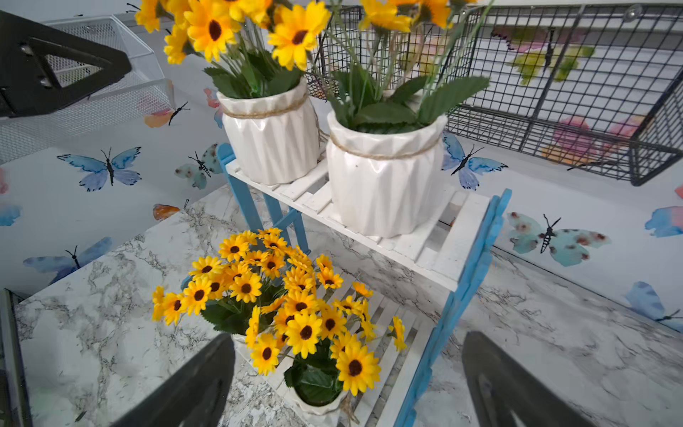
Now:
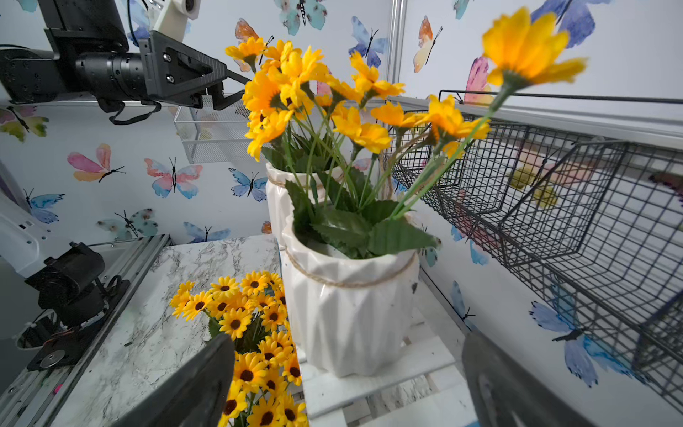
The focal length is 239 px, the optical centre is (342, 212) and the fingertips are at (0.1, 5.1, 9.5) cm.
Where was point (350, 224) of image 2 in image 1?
[388, 109]
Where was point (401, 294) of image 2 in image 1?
[437, 161]
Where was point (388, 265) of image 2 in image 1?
[430, 135]
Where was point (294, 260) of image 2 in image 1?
[348, 147]
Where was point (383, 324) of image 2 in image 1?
[425, 187]
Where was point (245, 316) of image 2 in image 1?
[250, 277]
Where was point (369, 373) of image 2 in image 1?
[410, 231]
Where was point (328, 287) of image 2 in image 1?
[384, 161]
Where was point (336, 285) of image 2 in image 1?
[390, 158]
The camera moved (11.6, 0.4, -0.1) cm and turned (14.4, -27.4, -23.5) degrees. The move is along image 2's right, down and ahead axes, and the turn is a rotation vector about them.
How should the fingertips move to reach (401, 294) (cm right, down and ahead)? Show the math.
Same point in image 1: (437, 161)
Lens distortion: small
Corrected for the turn = (437, 161) rotated by (-14.4, 27.4, 23.5) degrees = (620, 303)
Disparity in x = 620 − 401 = 219 px
Pixels from centre = 620 − 342 = 278 px
Depth = (focal length × move right − pixels from centre × move ahead) / disparity = (239 × 11.6 − 278 × (-0.1)) / 219 = (2772.4 − (-27.8)) / 219 = 2800.2 / 219 = 12.8 cm
Right of the camera ≈ 3.1 cm
Down from the camera ≈ 4.1 cm
From the fingertips = (right, down, depth) − fingertips = (3.1, 4.1, 12.8) − (0.1, 5.1, 9.5) = (3.0, -1.0, 3.3) cm
Is that point where the fingertips would close? no
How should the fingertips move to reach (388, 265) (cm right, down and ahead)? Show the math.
Same point in image 1: (430, 135)
Lens distortion: small
Corrected for the turn = (430, 135) rotated by (-14.4, 27.4, 23.5) degrees = (617, 265)
Disparity in x = 617 − 388 = 229 px
Pixels from centre = 617 − 342 = 275 px
Depth = (focal length × move right − pixels from centre × move ahead) / disparity = (239 × 11.6 − 275 × (-0.1)) / 229 = (2772.4 − (-27.5)) / 229 = 2799.9 / 229 = 12.2 cm
Right of the camera ≈ 2.3 cm
Down from the camera ≈ 2.5 cm
From the fingertips = (right, down, depth) − fingertips = (2.3, 2.5, 12.2) − (0.1, 5.1, 9.5) = (2.2, -2.6, 2.7) cm
Is that point where the fingertips would close? no
